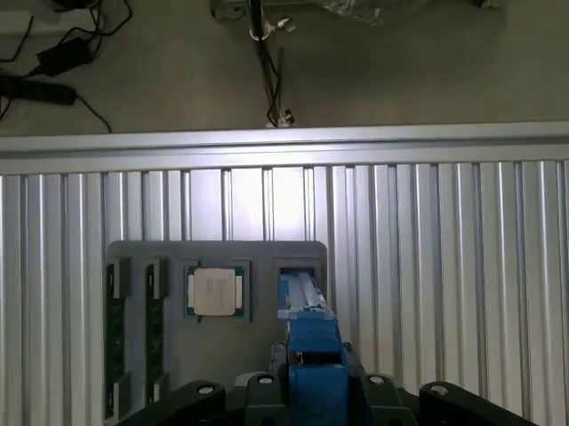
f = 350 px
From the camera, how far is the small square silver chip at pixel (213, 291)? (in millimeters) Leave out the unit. 311
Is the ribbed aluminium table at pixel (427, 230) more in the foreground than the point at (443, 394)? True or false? False.
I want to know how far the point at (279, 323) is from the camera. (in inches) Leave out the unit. 12.7
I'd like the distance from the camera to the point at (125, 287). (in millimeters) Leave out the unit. 316
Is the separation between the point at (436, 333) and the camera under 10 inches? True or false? False.
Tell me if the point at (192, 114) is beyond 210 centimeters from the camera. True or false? False.
